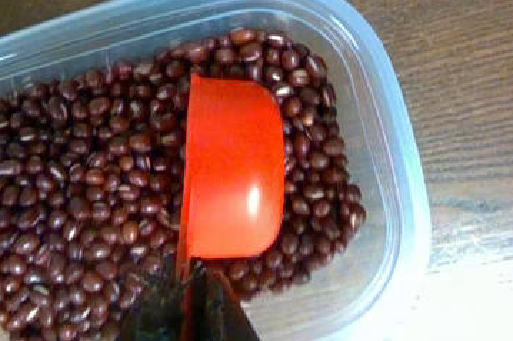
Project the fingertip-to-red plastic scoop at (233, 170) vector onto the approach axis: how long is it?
~40 millimetres.

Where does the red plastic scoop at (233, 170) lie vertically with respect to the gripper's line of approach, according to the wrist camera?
Up by 6 millimetres.

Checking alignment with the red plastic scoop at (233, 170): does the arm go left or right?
Right.

